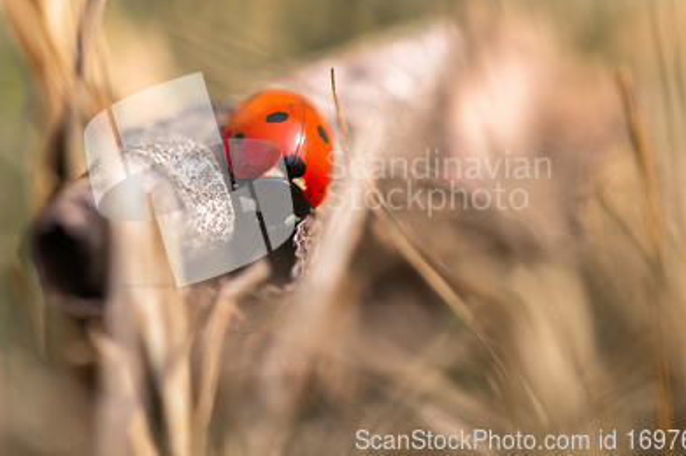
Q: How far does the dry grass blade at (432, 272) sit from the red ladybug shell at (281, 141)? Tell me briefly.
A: About 11 mm.
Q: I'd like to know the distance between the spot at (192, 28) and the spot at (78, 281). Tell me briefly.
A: I'd say 28 mm.
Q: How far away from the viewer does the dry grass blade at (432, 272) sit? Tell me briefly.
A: Roughly 32 mm from the viewpoint.
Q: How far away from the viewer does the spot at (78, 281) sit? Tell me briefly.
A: About 23 mm.
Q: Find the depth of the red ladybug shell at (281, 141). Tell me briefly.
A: Maybe 29 mm.
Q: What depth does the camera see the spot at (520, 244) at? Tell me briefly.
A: I'd estimate 36 mm.
